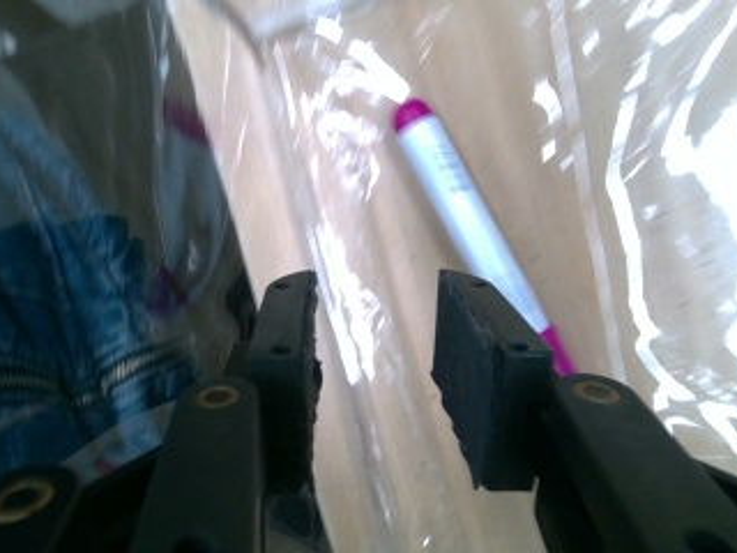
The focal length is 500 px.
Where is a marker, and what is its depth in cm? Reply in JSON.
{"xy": [424, 139], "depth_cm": 17.4}
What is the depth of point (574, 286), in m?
0.174
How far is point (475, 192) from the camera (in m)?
0.172
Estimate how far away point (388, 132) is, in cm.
18.2
